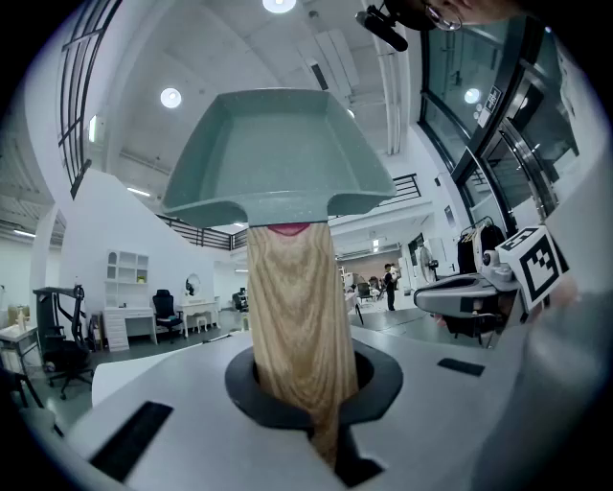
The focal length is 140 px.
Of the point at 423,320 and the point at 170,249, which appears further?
the point at 170,249

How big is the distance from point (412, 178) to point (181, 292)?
22.965 ft

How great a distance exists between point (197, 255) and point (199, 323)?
1844mm

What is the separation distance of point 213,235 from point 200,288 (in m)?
2.799

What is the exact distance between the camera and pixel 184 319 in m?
2.501

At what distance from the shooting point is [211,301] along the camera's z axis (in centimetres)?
354.3

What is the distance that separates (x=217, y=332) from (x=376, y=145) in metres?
7.407

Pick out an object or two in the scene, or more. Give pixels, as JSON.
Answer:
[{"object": "wooden handle", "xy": [293, 315]}]

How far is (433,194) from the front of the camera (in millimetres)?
2800

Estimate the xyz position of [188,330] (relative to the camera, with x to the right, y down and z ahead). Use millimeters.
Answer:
(-3074, 2189, 2850)

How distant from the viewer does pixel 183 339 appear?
2243mm

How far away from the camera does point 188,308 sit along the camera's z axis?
267.3 cm

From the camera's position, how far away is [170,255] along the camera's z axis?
281.7 cm

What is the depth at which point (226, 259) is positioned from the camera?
231.07 inches

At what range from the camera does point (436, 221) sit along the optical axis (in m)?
2.990

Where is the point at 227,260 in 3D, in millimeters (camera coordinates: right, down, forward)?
(-3447, 596, 5915)

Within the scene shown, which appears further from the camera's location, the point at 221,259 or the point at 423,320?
the point at 221,259

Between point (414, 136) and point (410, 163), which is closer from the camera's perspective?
point (414, 136)
